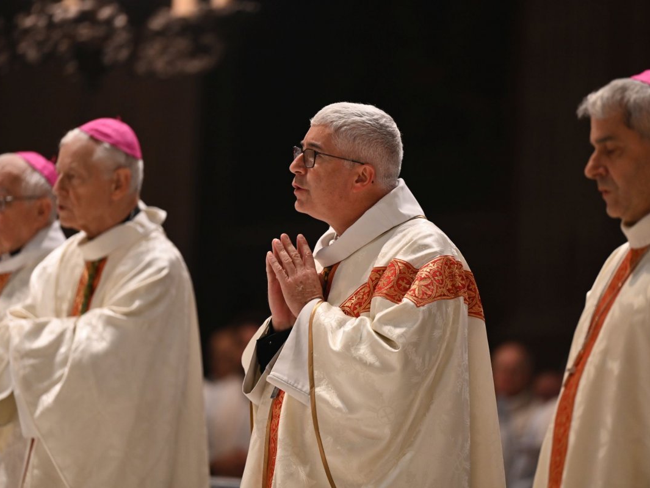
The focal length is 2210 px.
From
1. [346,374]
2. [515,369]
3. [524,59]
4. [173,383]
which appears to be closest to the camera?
[346,374]

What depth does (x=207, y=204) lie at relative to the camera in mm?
24731

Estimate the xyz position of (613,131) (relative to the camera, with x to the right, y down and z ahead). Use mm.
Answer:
(1131, -441, 8667)

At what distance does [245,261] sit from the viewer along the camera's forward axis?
80.6 feet

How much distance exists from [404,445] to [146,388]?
2.79 metres

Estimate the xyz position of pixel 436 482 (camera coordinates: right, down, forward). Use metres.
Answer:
(0.35, 0.75, 6.98)

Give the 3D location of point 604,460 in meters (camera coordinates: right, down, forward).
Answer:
(1.02, 0.79, 8.06)

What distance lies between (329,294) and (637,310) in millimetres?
1226

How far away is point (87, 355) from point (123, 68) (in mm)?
15375

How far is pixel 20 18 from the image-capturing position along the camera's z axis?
19.8 meters

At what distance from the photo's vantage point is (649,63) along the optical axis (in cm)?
1973

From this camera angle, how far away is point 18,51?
1832 centimetres

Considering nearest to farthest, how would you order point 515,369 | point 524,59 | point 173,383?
point 173,383 < point 515,369 < point 524,59

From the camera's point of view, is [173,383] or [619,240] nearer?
[173,383]

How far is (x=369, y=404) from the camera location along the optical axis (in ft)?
22.9

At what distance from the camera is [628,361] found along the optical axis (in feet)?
26.7

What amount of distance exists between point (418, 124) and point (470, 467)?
1579 cm

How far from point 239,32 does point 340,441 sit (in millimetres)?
16709

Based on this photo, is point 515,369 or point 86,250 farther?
point 515,369

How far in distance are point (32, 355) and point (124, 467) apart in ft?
2.11

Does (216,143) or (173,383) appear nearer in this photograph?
(173,383)

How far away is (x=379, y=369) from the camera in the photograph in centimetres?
700

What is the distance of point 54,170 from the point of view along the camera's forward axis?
1163cm
